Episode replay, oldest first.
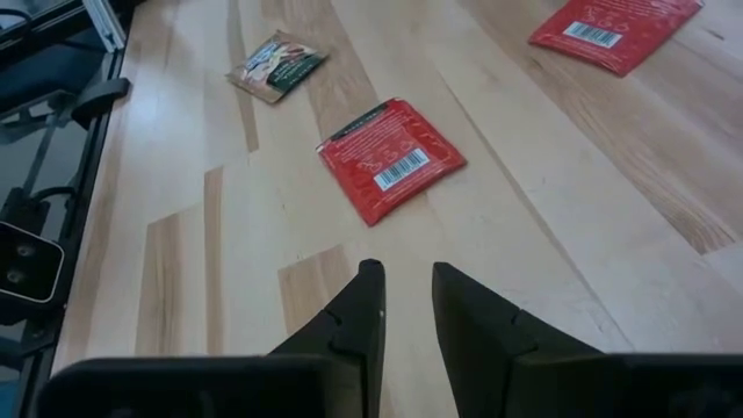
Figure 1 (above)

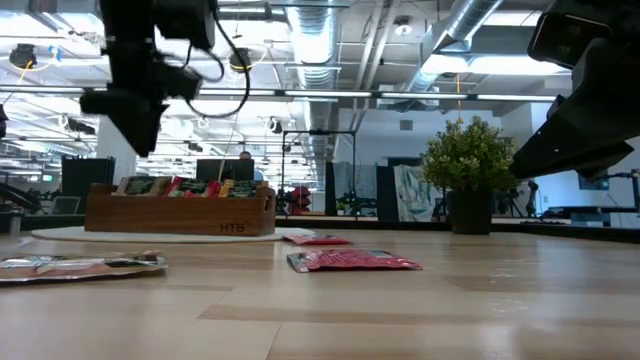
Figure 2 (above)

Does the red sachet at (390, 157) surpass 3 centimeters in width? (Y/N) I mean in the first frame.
Y
